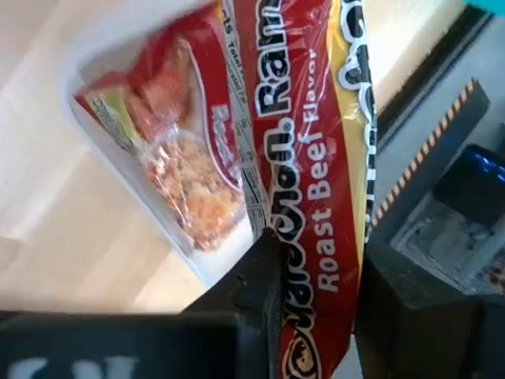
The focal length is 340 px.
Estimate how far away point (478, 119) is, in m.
2.167
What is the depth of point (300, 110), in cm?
8.0
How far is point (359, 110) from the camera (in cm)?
8.0
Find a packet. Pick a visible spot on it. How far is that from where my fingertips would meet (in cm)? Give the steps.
Where the fingertips would meet: at (301, 248), depth ≈ 10.9 cm
Packet: at (297, 53), depth ≈ 7.9 cm
Ahead = object depth − fingertip depth = 7.9 − 10.9 = -3.0 cm
Right of the fingertips ≈ -0.4 cm
Down from the fingertips ≈ -5.0 cm
Straight-line distance = √(ahead² + right² + down²) = √((-3.0)² + (-0.4)² + (-5.0)²) = 5.8 cm
